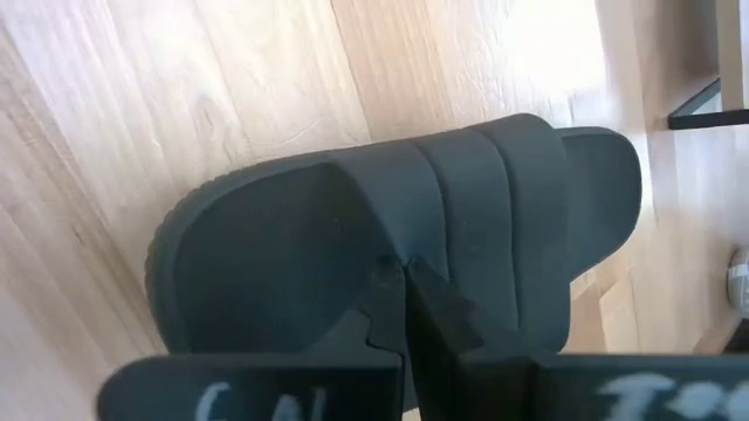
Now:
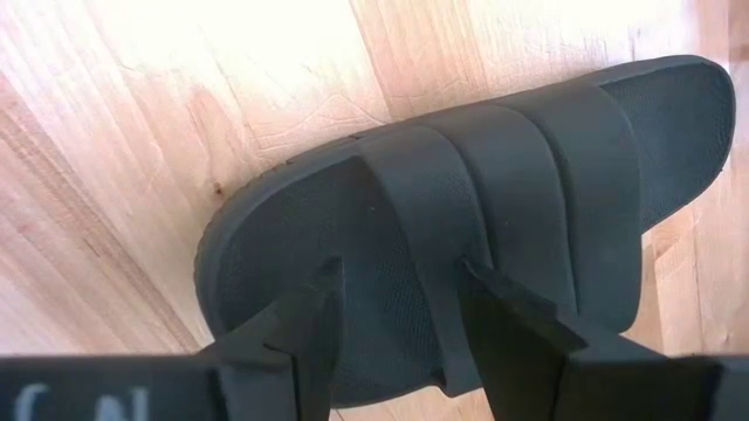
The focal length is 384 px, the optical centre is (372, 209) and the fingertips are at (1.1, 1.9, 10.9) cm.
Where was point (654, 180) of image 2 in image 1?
[589, 224]
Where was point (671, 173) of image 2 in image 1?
[601, 221]
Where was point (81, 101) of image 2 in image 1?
[93, 94]
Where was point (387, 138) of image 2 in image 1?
[362, 149]
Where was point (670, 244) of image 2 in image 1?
[611, 285]
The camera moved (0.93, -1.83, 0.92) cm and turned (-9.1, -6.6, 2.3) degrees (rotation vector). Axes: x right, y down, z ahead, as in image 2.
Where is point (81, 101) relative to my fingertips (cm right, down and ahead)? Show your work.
In image 1: (93, 94)
Lens distortion: small
With the camera's turn undone = (93, 94) rotated by (9.1, 6.6, -2.3) degrees = (137, 46)
Parallax in x = 137 - 81 = 56 px
Pixels from centre = 137 - 372 = -235 px
Depth = (focal length · move right - pixels from centre · move ahead) / parallax = (384 · 0.93 - (-235) · 0.92) / 56 = (357.12 - (-216.2)) / 56 = 573.32 / 56 = 10.2 cm
Right of the camera = (x - centre x) · depth / focal length = (81 - 372) · 10.2 / 384 = -7.7 cm
Down from the camera = (y - centre y) · depth / focal length = (101 - 209) · 10.2 / 384 = -2.9 cm
Offset = (right, down, depth) - fingertips = (-7.7, -2.9, 10.2) - (1.1, 1.9, 10.9) = (-8.8, -4.8, -0.7) cm
Between the fingers? no
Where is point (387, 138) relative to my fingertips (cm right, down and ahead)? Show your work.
In image 1: (362, 149)
Lens distortion: small
With the camera's turn undone = (362, 149) rotated by (9.1, 6.6, -2.3) degrees = (403, 84)
Parallax in y = 84 - 138 = -54 px
Pixels from centre = 84 - 209 = -125 px
Depth = (focal length · move down - pixels from centre · move ahead) / parallax = (384 · (-1.83) - (-125) · 0.92) / (-54) = (-702.72 - (-115)) / (-54) = -587.72 / (-54) = 10.9 cm
Right of the camera = (x - centre x) · depth / focal length = (387 - 372) · 10.9 / 384 = 0.4 cm
Down from the camera = (y - centre y) · depth / focal length = (138 - 209) · 10.9 / 384 = -2.0 cm
Offset = (right, down, depth) - fingertips = (0.4, -2.0, 10.9) - (1.1, 1.9, 10.9) = (-0.7, -3.9, 0.0) cm
Between the fingers? no
